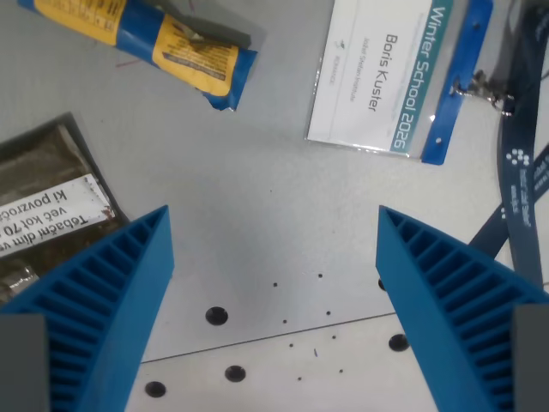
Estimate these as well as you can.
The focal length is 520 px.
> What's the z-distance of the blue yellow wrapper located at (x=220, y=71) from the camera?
approx. 310 mm
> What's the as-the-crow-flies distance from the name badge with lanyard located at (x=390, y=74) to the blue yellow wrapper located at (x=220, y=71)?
approx. 112 mm
